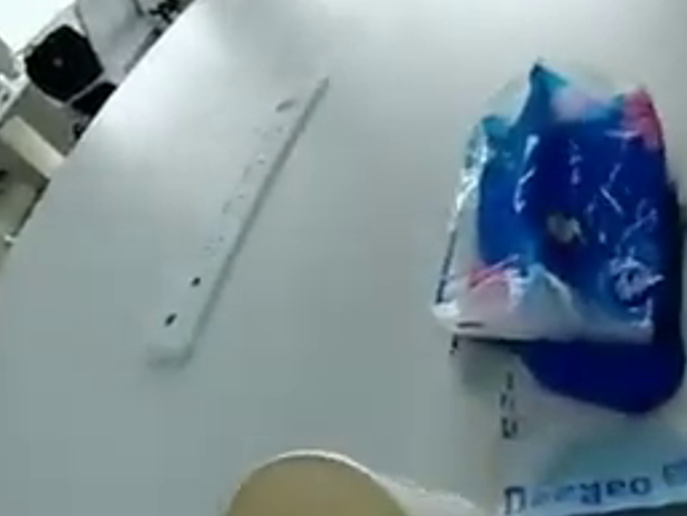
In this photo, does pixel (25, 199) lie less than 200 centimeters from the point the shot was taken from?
no
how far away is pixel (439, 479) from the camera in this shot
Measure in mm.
The camera sees pixel (439, 479) at a depth of 229 millimeters.
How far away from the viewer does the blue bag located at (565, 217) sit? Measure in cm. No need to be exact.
The distance between the lens and the blue bag located at (565, 217) is 24 centimeters.
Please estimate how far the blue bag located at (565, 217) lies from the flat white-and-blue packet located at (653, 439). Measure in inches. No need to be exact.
The flat white-and-blue packet located at (653, 439) lies at a distance from the blue bag located at (565, 217) of about 4 inches.
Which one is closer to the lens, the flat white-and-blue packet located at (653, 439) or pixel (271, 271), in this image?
Comparing the flat white-and-blue packet located at (653, 439) with pixel (271, 271), the nearer to the camera is the flat white-and-blue packet located at (653, 439).
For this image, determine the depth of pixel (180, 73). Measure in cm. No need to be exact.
In this image, the depth of pixel (180, 73) is roughly 80 centimeters.
